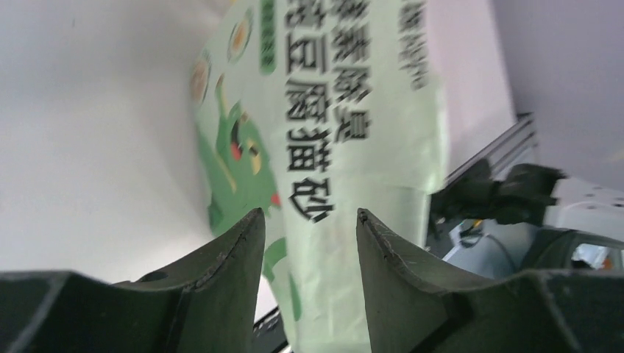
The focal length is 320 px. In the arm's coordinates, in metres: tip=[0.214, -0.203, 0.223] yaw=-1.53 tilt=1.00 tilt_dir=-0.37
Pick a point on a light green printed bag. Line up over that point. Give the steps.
Light green printed bag: at (315, 87)
Going straight down, the gripper lands at: (223, 199)
Gap right in the picture ≈ 0.031 m
Gap up in the picture ≈ 0.076 m
Picture right, in the arm's axes = (cos(yaw), sin(yaw)) = (cos(-1.53), sin(-1.53)) = (0.041, -0.999)
Picture up, in the arm's axes = (-sin(yaw), cos(yaw)) = (0.999, 0.041)
Move = gap right × picture right + gap up × picture up = 0.031 × (0.041, -0.999) + 0.076 × (0.999, 0.041) = (0.077, -0.028) m
Target = tip + move = (0.214, -0.203) + (0.077, -0.028) = (0.291, -0.231) m
Distance to move = √(0.077² + (-0.028)²) = 0.082 m
Lined up to begin with (within 0.02 m)? 0.082 ≥ 0.02, so no
